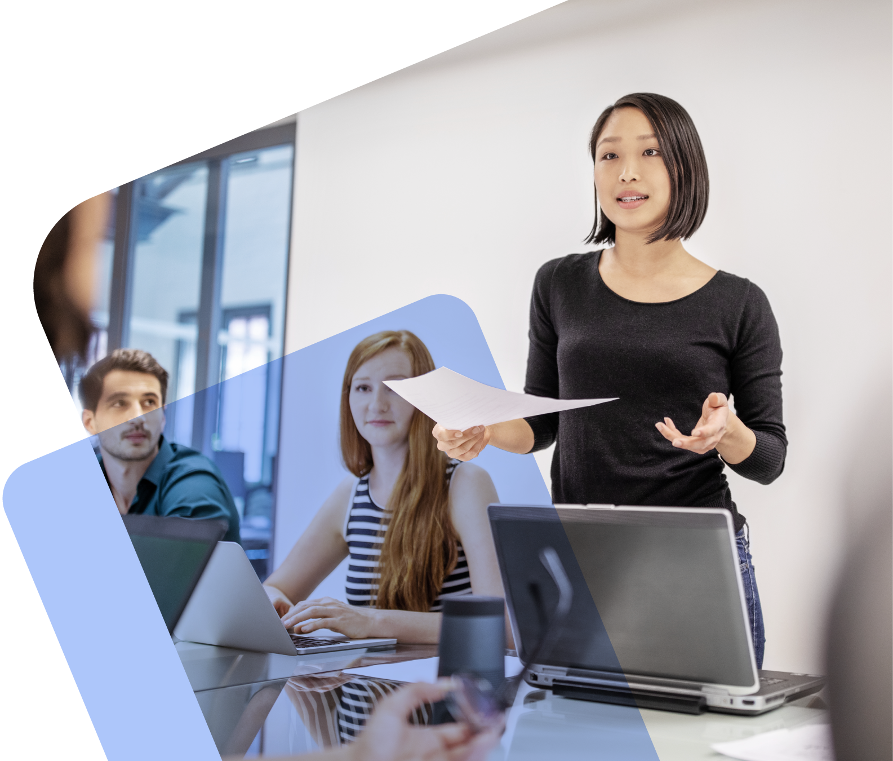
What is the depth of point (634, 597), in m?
0.84
